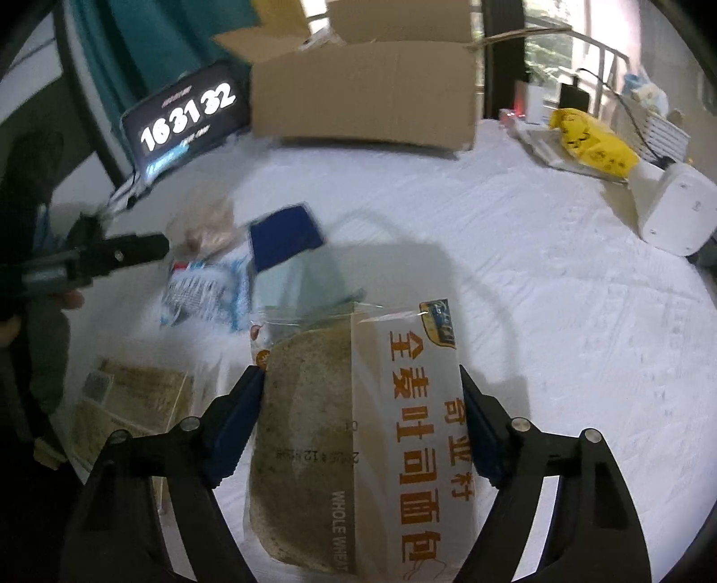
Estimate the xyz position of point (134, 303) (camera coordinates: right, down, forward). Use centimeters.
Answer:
(-20.6, 0.9, 19.7)

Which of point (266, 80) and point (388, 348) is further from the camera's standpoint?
point (266, 80)

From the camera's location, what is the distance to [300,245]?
17.6 cm

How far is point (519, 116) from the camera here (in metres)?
0.272

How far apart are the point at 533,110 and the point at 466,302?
0.310m

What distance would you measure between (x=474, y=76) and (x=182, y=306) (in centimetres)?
31.1

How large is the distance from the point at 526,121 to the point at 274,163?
338 millimetres

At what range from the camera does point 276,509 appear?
2.76 inches

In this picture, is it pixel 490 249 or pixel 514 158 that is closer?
pixel 490 249

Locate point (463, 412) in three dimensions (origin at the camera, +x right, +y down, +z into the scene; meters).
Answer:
(0.037, 0.040, 0.082)

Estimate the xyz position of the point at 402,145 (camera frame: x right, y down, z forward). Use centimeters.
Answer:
(5.5, -17.1, 28.5)

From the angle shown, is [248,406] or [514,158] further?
[514,158]

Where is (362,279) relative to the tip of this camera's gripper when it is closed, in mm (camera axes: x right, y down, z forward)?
(4, -45, 44)

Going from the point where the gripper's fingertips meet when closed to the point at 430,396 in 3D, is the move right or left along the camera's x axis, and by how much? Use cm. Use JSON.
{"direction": "right", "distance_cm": 2.5}

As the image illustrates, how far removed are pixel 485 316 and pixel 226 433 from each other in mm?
138

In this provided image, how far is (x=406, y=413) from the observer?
85mm

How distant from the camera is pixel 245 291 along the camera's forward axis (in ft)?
0.527

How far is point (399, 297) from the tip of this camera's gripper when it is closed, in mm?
54

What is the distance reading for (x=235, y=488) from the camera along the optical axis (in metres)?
0.105

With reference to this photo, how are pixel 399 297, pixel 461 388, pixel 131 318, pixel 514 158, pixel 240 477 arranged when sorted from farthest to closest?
1. pixel 514 158
2. pixel 131 318
3. pixel 399 297
4. pixel 240 477
5. pixel 461 388

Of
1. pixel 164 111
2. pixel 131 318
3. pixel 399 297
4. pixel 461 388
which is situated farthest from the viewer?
pixel 164 111

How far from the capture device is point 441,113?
0.213m

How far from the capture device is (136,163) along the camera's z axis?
338 mm

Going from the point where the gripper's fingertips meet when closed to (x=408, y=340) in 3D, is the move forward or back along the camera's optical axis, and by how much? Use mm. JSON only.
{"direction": "back", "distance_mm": 29}

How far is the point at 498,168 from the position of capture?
0.235 metres

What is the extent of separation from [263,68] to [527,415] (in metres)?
0.408

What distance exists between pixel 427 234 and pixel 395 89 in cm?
16.0
